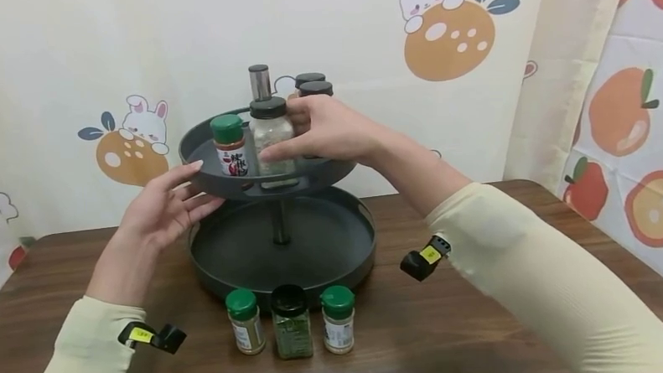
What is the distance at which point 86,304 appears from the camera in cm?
35.4

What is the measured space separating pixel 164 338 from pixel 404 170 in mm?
305

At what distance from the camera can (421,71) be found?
682 mm

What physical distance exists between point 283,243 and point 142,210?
0.938ft

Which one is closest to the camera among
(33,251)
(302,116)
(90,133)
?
(302,116)

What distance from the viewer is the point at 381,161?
398 mm

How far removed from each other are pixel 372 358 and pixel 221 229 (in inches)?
14.11

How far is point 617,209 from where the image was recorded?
2.212 feet

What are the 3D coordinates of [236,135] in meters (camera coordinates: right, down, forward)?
(-0.109, -0.065, 0.437)

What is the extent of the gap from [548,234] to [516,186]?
0.491m

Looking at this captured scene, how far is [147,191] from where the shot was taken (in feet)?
1.330

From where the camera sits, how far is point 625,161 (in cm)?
65.6

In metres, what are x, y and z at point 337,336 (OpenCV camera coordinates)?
(0.007, 0.197, 0.468)

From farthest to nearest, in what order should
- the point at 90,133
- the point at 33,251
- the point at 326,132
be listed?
the point at 33,251 → the point at 90,133 → the point at 326,132

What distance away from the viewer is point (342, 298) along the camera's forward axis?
0.452 metres

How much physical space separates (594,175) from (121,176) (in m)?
0.790

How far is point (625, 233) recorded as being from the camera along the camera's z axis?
67.0cm

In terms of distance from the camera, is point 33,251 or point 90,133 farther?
point 33,251

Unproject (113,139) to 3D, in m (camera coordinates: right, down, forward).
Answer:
(-0.370, -0.089, 0.615)

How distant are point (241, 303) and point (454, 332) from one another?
278 millimetres

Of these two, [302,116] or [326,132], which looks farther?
[302,116]

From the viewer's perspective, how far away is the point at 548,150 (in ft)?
2.579
